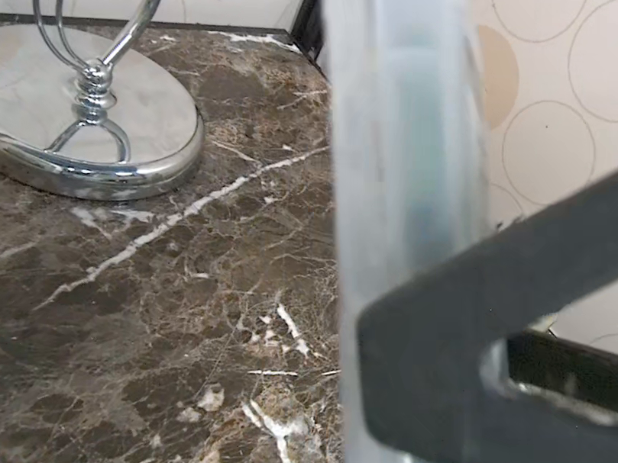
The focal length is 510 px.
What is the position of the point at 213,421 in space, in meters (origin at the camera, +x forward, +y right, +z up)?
(0.302, -0.048, -0.098)

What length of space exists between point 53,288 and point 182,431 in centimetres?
10.2

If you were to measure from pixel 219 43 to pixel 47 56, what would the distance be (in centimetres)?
17.8

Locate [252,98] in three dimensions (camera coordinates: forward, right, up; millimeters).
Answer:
(516, -44, 115)

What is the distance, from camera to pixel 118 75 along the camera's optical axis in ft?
1.404

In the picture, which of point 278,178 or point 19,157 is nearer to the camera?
point 19,157

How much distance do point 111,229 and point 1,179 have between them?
0.061m

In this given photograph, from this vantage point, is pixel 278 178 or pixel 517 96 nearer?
pixel 278 178

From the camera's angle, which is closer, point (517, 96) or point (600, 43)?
point (600, 43)

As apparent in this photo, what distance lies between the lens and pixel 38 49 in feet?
1.358

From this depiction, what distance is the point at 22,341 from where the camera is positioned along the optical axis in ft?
0.994

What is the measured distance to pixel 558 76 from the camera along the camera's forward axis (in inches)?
18.63

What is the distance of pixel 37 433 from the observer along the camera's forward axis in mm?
276

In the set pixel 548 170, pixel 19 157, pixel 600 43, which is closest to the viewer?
pixel 19 157

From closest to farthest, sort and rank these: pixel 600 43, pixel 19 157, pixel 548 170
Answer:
pixel 19 157, pixel 600 43, pixel 548 170

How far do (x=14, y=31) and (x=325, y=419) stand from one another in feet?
1.051

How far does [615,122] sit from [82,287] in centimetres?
44.5

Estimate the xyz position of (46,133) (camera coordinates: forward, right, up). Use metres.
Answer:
(0.369, -0.148, 0.054)

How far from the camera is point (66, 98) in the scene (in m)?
0.392

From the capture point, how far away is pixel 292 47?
60.9cm

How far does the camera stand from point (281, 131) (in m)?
0.500

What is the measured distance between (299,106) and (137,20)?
179 millimetres

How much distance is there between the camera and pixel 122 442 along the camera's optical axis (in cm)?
28.3
